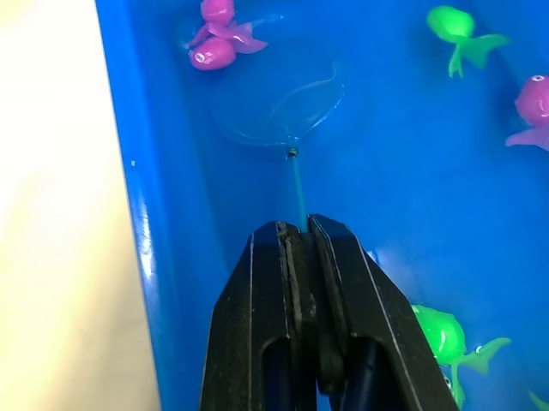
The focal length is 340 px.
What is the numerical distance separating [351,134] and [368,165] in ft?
0.06

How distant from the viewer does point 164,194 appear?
0.11 metres

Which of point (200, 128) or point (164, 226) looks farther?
point (200, 128)

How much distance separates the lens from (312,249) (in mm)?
76

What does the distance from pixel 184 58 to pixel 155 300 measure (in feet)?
0.39

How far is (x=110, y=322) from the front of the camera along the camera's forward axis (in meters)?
0.16

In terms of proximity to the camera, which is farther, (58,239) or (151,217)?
(58,239)

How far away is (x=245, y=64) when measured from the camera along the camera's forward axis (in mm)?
166

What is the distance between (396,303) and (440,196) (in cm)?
10.2

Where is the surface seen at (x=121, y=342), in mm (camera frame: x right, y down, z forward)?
(-73, 67, 159)

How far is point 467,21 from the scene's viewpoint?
0.15 m

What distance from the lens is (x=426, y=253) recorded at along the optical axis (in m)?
0.14

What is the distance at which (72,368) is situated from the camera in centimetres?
15.8

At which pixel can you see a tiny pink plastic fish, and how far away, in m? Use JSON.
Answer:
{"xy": [218, 44], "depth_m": 0.157}

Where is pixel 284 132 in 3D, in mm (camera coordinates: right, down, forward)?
(4, -32, 155)

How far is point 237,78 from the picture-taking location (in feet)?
0.54

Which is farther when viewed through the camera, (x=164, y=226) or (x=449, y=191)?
(x=449, y=191)
